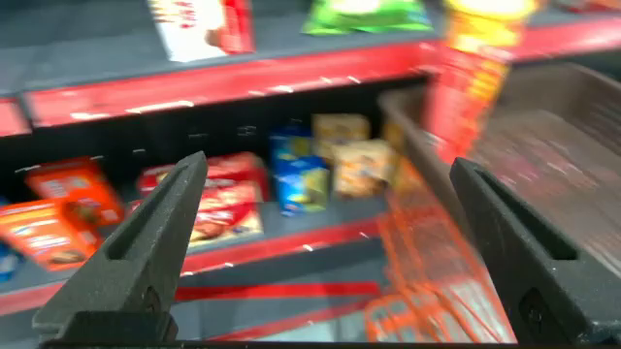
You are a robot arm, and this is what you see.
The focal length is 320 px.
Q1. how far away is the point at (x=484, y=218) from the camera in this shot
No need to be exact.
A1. 100 mm

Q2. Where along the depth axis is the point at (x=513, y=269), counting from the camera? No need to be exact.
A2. 84 mm

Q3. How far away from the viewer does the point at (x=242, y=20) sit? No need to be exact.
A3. 374 mm

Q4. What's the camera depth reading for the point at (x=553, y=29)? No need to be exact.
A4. 483 mm

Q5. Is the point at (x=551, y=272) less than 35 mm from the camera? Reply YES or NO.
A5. NO

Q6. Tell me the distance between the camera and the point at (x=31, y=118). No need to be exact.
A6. 363 mm

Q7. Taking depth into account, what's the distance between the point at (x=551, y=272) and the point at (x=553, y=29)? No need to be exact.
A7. 579 mm

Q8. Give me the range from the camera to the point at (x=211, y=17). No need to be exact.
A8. 365 mm

